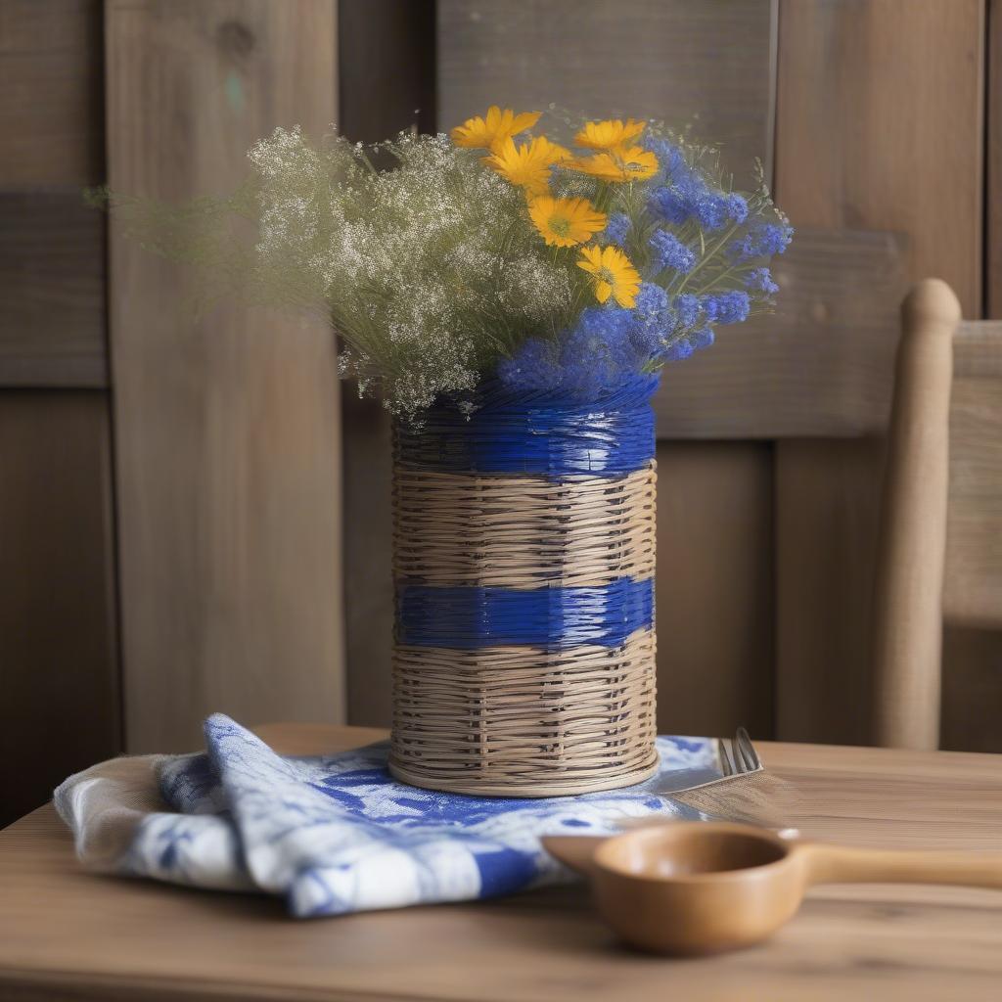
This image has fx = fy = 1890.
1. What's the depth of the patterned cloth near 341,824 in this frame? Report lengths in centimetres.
The patterned cloth near 341,824 sits about 93.1 centimetres away.
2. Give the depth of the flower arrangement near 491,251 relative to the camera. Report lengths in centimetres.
About 101.5 centimetres.
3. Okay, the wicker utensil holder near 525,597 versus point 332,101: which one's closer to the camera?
The wicker utensil holder near 525,597 sits closer.
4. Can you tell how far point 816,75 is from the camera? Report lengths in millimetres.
I'd estimate 1340 millimetres.
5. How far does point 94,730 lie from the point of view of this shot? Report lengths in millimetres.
1449 millimetres.
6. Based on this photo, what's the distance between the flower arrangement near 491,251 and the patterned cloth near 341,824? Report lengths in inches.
About 12.4 inches.
